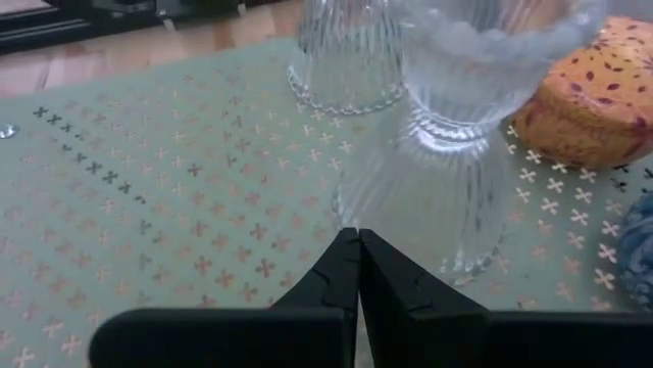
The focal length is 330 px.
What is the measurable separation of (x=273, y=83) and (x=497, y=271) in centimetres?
14.3

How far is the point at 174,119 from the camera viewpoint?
0.174 meters

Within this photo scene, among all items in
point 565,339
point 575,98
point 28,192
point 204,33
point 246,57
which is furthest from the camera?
point 204,33

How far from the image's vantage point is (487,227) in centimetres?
12.6

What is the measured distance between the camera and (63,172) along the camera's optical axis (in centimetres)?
15.8

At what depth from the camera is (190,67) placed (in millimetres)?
197

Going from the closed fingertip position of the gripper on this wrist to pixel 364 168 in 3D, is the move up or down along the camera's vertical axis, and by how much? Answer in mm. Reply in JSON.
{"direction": "up", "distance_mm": 26}

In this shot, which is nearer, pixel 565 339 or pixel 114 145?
pixel 565 339

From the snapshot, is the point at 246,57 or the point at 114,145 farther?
the point at 246,57

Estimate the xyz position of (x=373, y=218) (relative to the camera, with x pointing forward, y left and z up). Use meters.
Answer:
(0.135, -0.019, -0.013)

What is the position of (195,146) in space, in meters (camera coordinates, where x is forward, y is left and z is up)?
(0.163, 0.065, 0.019)

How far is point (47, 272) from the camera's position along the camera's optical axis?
0.429 feet

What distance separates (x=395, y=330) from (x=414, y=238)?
0.064m

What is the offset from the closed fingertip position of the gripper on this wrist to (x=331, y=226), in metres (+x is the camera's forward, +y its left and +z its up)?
(0.028, 0.009, 0.002)

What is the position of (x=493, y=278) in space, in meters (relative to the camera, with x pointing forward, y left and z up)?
(0.119, -0.060, -0.033)

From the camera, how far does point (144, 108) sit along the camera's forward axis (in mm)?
179

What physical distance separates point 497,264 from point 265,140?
11.4 centimetres

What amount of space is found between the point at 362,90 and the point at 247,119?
6.1 cm

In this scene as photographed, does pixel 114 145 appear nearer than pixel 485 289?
No

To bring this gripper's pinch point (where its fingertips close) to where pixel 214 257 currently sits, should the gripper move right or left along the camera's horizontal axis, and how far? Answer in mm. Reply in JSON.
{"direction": "left", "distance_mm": 55}

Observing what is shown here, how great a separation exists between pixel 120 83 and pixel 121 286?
12.5 cm

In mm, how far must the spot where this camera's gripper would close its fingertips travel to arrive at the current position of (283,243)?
38

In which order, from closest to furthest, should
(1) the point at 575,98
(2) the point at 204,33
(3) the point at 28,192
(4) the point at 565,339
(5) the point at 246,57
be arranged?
1. (4) the point at 565,339
2. (1) the point at 575,98
3. (3) the point at 28,192
4. (5) the point at 246,57
5. (2) the point at 204,33

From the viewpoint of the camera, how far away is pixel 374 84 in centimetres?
17.0

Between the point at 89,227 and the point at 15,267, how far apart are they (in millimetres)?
29

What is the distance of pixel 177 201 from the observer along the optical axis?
14.6cm

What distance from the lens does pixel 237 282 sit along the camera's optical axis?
126 mm
